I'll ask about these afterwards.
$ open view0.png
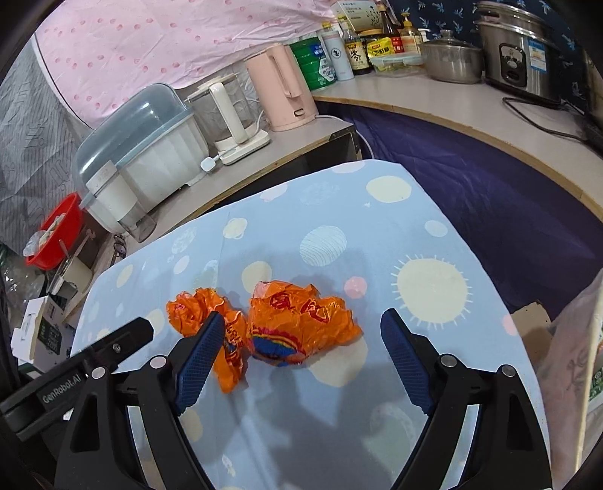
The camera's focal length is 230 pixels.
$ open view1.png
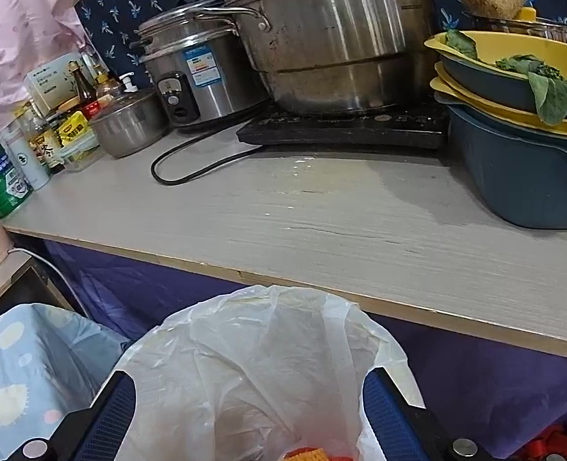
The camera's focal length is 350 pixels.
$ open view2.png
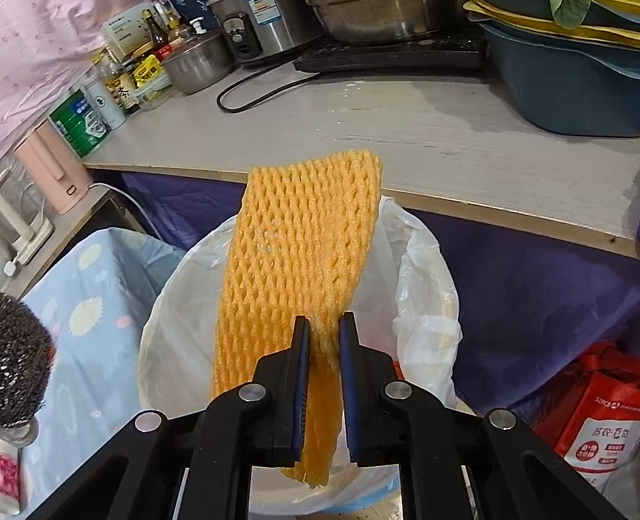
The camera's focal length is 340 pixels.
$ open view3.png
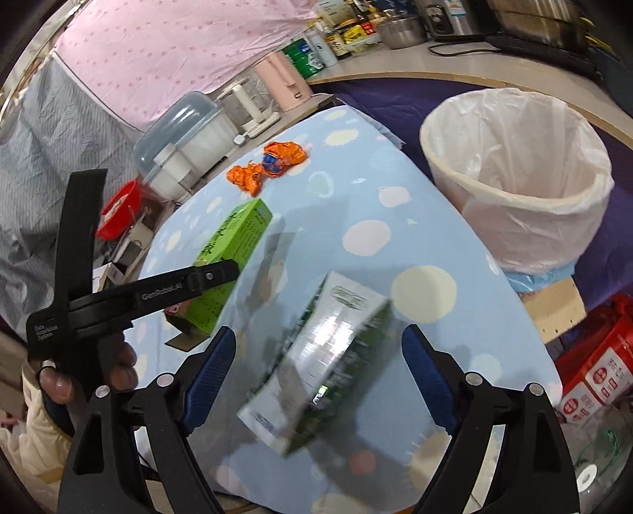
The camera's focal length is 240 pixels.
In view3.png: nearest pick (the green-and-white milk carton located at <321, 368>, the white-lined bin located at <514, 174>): The green-and-white milk carton
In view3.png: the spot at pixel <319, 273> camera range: 0.242 meters
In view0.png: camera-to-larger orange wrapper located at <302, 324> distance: 0.136 meters
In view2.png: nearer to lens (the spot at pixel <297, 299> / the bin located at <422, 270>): The spot at pixel <297, 299>
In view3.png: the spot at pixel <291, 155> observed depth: 0.376 meters
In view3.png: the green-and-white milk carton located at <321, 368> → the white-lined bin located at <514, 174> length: 0.428 meters
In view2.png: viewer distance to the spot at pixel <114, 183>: 0.801 meters
